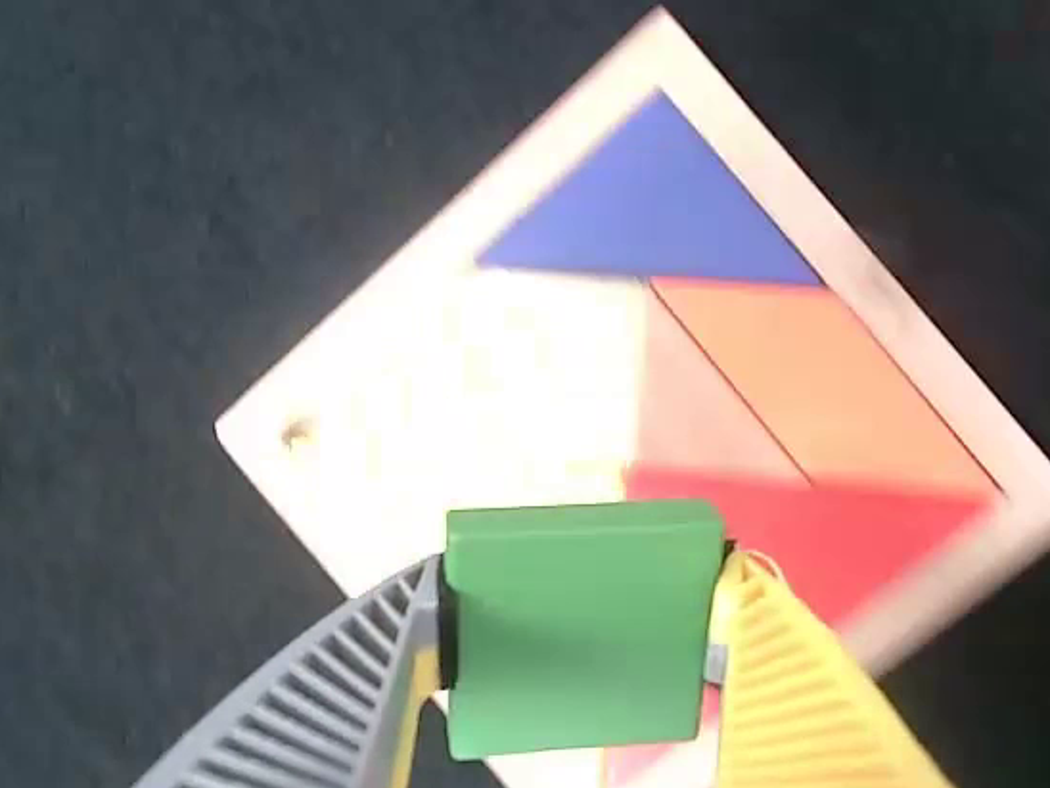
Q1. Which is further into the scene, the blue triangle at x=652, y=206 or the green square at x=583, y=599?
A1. Probably the blue triangle.

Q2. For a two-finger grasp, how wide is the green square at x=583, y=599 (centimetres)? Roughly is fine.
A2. 3 centimetres or so.

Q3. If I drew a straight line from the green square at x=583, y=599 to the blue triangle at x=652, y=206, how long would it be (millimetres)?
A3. Around 81 millimetres, point to point.

